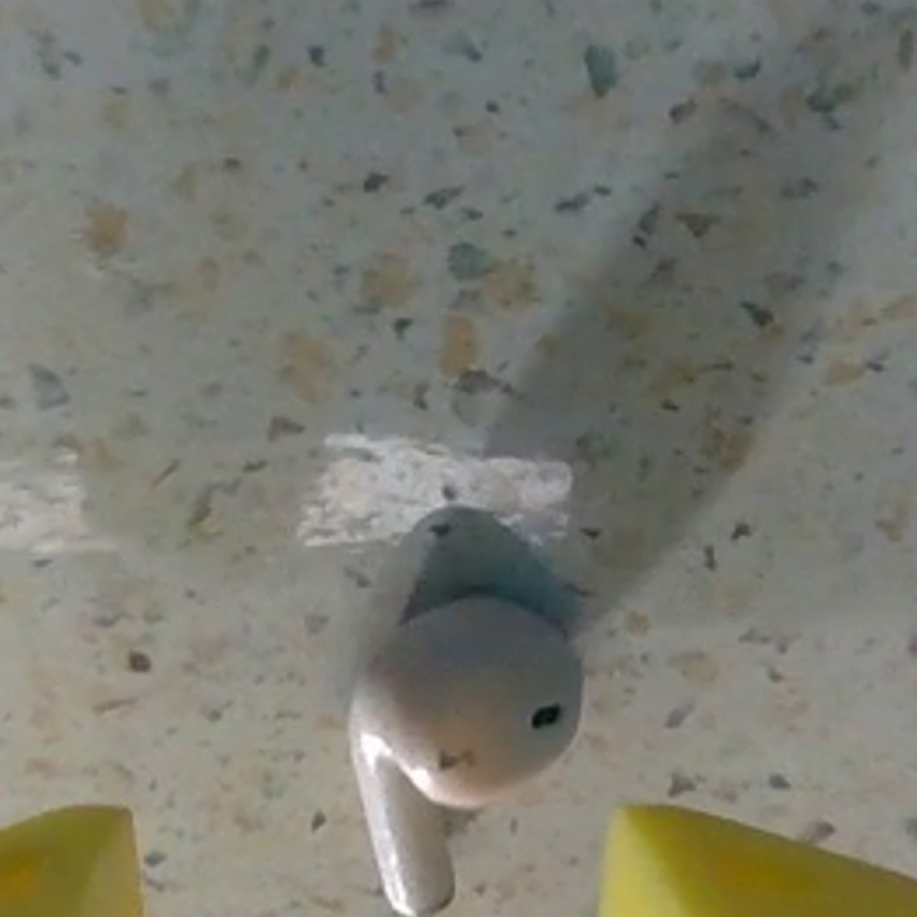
Need depth of the whitish earbud from the camera. Report lengths in cm. A rough figure will do. Number only.
10
